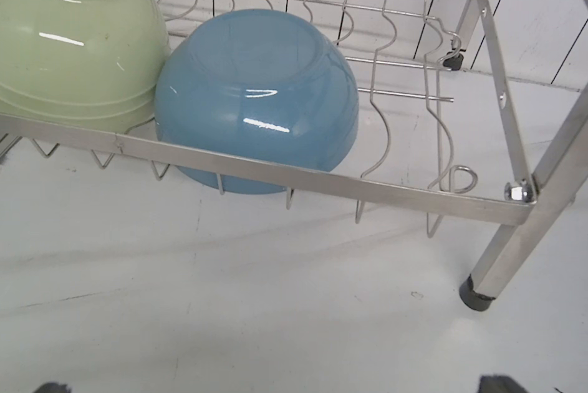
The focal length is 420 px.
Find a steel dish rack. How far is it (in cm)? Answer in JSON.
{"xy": [289, 170], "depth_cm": 17.6}
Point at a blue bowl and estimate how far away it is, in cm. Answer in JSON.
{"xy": [257, 100], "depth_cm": 18.3}
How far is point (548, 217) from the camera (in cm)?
16.4
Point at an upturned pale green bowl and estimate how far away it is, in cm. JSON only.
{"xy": [56, 34], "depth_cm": 18.4}
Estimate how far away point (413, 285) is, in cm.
22.3
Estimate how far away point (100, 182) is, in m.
0.25
